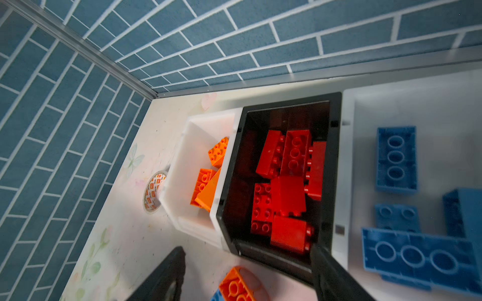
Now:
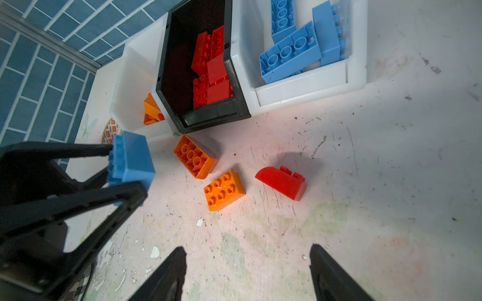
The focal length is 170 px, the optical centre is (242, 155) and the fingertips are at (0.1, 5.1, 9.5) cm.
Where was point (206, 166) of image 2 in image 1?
out of view
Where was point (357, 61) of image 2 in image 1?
out of view
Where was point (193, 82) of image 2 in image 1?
[255, 186]
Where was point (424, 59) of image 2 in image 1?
out of view
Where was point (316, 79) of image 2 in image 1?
out of view
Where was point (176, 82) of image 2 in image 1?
[237, 189]
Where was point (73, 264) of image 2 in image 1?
out of view
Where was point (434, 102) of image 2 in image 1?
out of view
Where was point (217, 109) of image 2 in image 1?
[286, 264]
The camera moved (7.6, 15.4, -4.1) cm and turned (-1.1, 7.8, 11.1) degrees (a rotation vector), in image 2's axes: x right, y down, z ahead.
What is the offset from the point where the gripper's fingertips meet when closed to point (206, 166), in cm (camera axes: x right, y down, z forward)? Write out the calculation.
In image 1: out of view, so can't triangulate
Estimated depth ≈ 22.6 cm
Right of the camera ≈ -4.9 cm
Down from the camera ≈ 1.3 cm
From the fingertips = (right, down, depth) - fingertips = (-4.9, 1.3, 22.6) - (0.1, 5.1, 9.5) = (-5.0, -3.8, 13.1) cm
Between the fingers? no
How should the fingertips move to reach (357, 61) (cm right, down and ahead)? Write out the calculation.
In image 1: out of view, so can't triangulate
Estimated depth ≈ 15.6 cm
Right of the camera ≈ 10.5 cm
Down from the camera ≈ -8.2 cm
From the fingertips = (right, down, depth) - fingertips = (10.5, -8.2, 15.6) - (0.1, 5.1, 9.5) = (10.4, -13.3, 6.1) cm
Between the fingers? no
